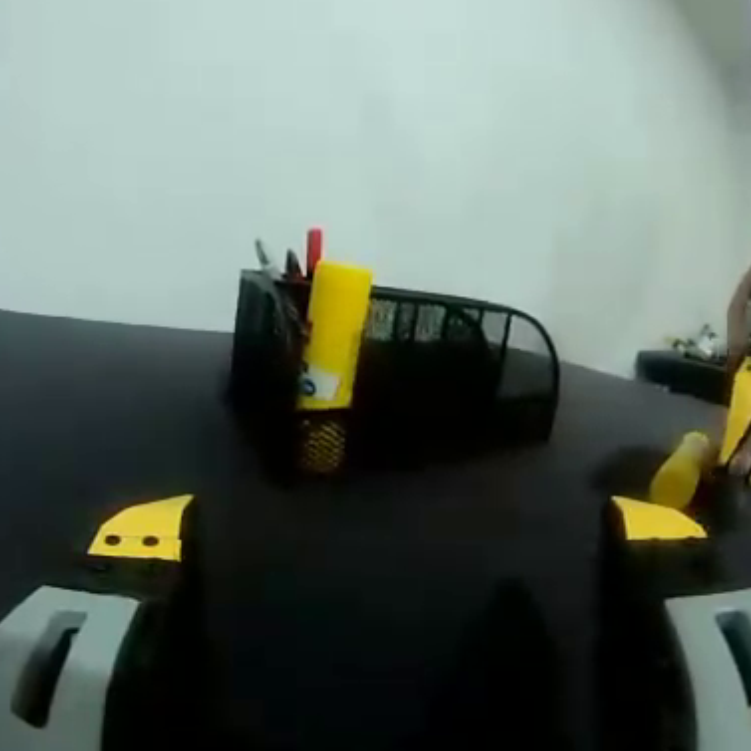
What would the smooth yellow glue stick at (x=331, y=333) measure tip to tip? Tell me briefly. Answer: Estimated 73 mm.
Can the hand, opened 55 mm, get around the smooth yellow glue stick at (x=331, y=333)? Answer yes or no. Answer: Yes
